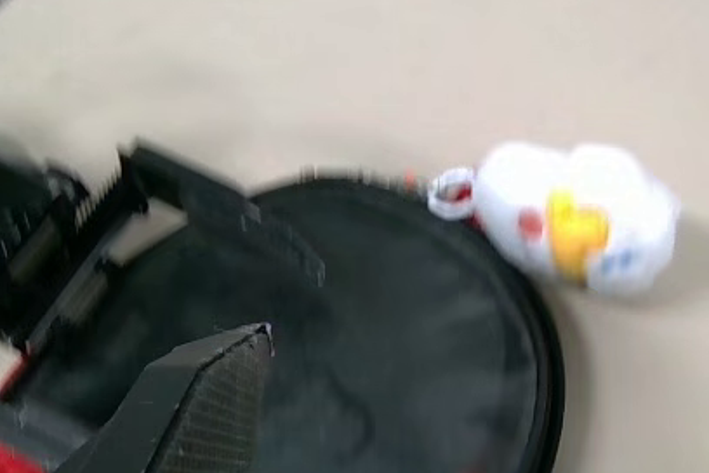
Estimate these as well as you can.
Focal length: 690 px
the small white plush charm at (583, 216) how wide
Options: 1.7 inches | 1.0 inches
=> 1.7 inches
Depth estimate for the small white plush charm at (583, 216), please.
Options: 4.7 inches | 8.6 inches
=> 8.6 inches
